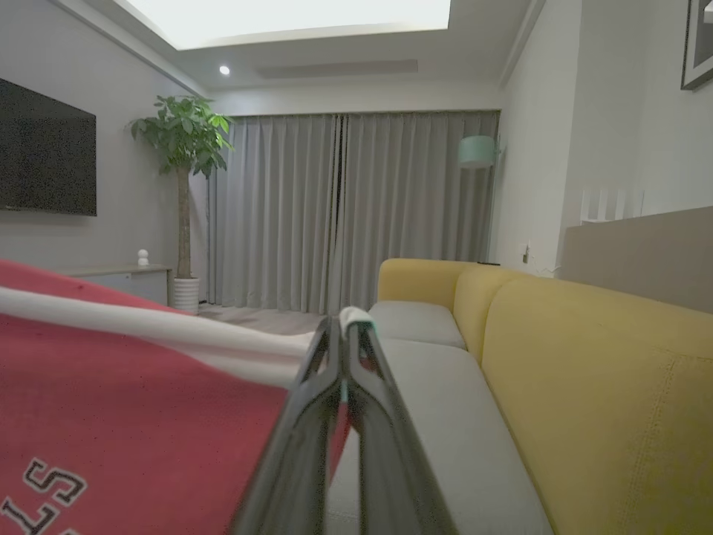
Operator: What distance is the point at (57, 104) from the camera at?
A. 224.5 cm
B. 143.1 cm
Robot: A
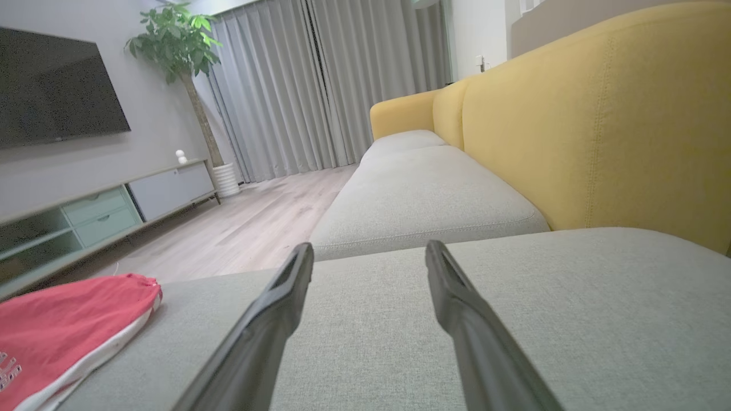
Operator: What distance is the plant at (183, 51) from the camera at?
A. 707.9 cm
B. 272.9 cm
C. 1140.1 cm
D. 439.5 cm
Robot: B
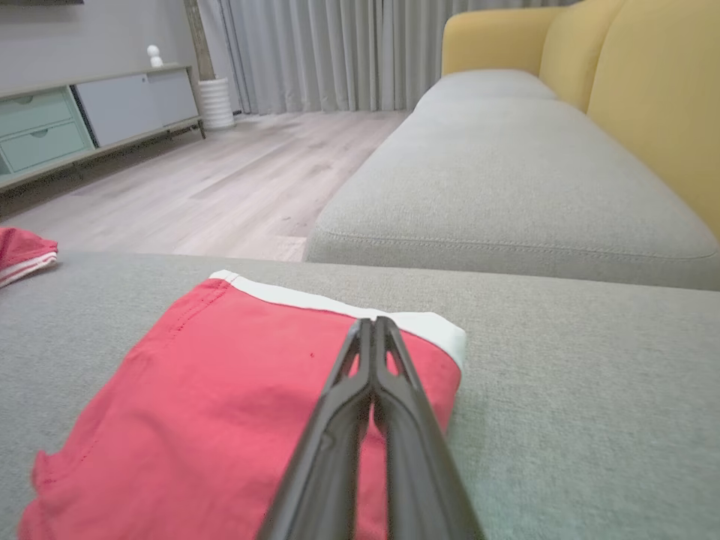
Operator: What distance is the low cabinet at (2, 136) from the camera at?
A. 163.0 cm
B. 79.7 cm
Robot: A
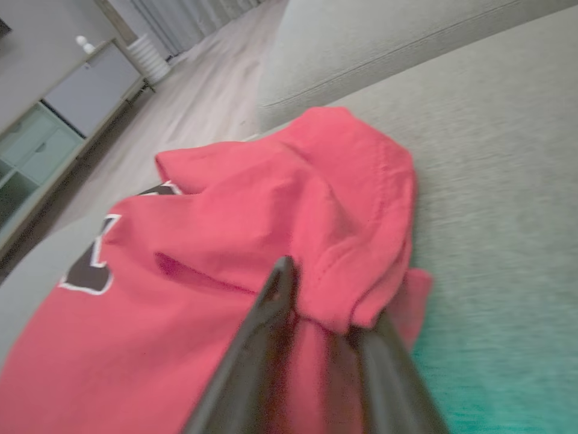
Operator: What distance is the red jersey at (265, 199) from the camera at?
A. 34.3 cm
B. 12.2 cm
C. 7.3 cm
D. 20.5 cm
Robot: B
